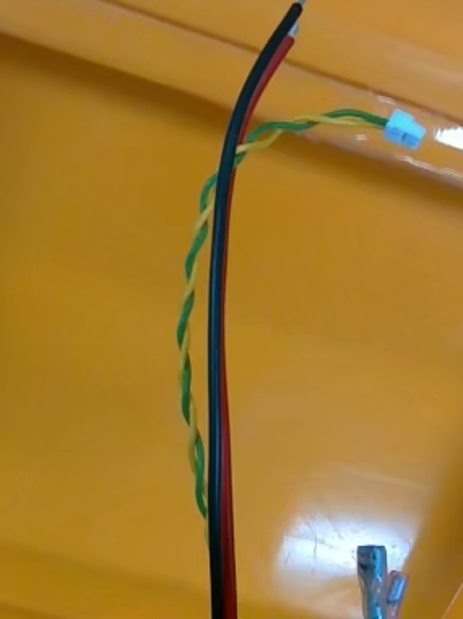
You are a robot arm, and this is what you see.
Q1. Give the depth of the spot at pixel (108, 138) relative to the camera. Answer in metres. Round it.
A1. The depth is 0.24 m.

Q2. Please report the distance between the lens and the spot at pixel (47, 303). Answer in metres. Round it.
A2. 0.27 m.

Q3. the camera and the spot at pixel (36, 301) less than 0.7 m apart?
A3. Yes.

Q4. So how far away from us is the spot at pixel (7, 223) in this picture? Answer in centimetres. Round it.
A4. Roughly 25 cm from the viewpoint.

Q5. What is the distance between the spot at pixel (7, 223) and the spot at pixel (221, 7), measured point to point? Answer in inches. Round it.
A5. Around 5 in.

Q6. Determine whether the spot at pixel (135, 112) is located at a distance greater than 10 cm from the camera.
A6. Yes.

